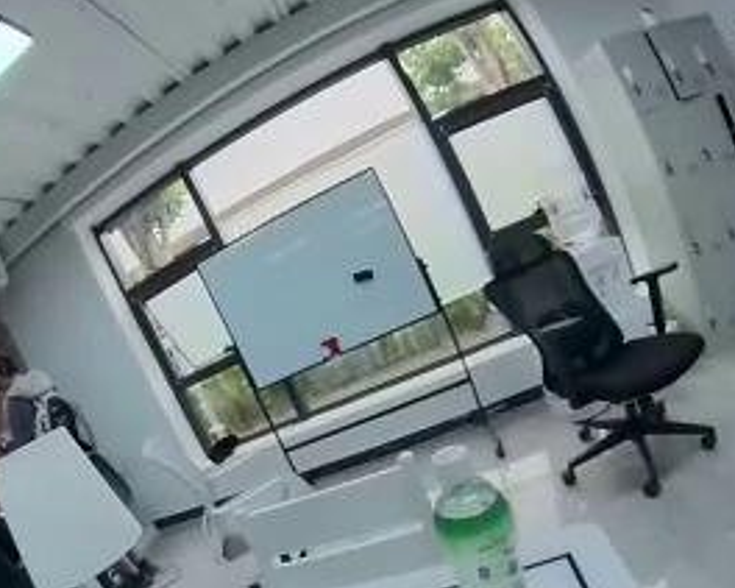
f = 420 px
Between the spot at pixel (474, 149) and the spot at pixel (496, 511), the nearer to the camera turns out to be the spot at pixel (496, 511).
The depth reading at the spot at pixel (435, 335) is 10 feet.
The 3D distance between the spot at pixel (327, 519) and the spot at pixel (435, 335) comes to 8 feet.
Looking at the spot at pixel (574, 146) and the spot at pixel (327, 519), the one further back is the spot at pixel (574, 146).
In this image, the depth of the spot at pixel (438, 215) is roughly 10 feet.
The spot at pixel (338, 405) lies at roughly 10 feet from the camera.
